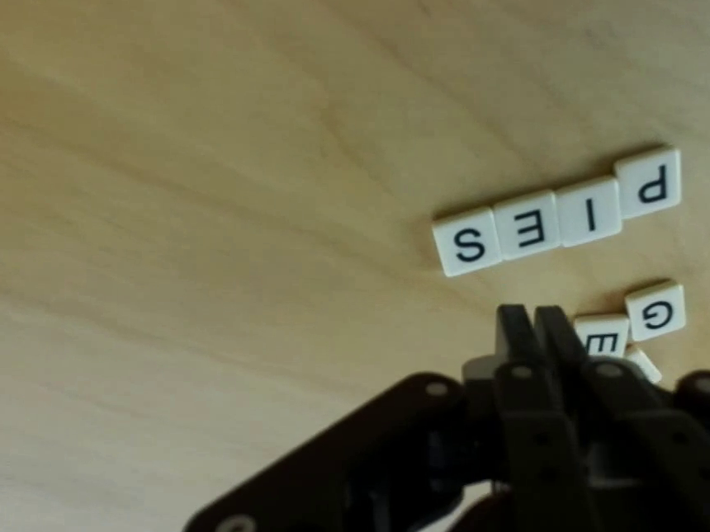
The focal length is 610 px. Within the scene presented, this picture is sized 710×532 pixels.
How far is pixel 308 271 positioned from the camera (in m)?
0.188

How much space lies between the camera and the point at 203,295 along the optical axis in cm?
19.1

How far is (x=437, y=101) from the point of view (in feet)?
0.533

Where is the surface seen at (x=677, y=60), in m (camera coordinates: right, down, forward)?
(0.088, -0.056, 0.157)

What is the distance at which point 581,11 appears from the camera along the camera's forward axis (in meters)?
0.151

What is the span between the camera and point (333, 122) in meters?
0.165

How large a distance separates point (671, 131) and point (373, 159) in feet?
0.285

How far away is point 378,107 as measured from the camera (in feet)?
0.535

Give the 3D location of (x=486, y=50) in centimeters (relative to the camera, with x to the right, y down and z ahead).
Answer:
(3.4, -5.6, 15.6)

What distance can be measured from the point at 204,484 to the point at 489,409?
0.492 feet

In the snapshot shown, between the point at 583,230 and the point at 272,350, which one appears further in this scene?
the point at 272,350

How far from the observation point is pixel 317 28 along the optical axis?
0.153 m

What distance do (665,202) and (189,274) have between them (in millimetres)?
146

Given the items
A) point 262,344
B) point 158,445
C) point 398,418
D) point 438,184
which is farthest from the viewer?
point 158,445

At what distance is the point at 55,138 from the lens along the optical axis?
0.166 metres

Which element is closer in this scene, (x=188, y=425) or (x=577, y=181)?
(x=577, y=181)

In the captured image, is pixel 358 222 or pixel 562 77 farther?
pixel 358 222

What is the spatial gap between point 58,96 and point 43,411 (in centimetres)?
10.7

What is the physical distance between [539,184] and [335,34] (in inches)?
2.81

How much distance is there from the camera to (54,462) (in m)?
0.224

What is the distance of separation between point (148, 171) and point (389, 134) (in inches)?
2.59

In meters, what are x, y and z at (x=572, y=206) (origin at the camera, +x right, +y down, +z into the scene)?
(0.065, -0.018, 0.175)

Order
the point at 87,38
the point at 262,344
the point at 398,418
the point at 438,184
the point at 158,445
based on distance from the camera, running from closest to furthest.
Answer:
the point at 398,418
the point at 87,38
the point at 438,184
the point at 262,344
the point at 158,445
